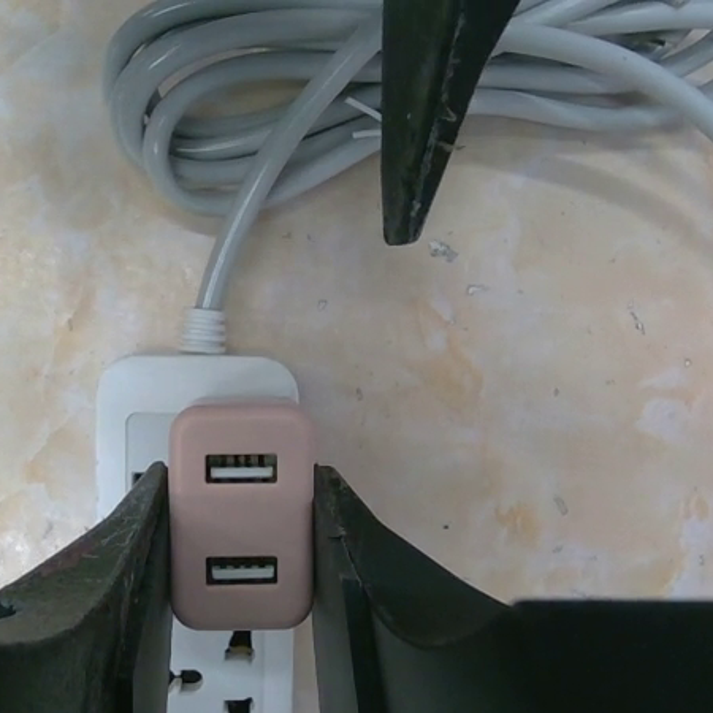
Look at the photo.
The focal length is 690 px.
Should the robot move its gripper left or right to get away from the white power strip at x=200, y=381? Right.
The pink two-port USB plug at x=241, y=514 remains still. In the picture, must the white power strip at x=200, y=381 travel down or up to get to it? Down.
